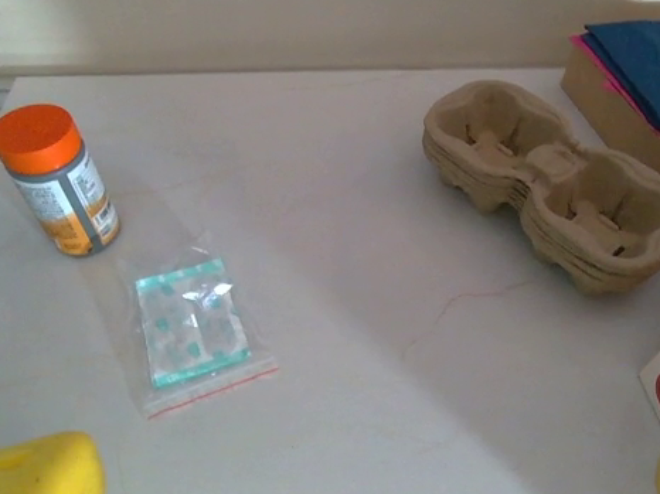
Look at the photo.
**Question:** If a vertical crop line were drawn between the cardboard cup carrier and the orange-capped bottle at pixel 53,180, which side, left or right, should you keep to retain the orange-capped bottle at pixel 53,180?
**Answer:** left

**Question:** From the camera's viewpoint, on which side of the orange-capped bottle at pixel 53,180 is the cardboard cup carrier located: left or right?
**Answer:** right

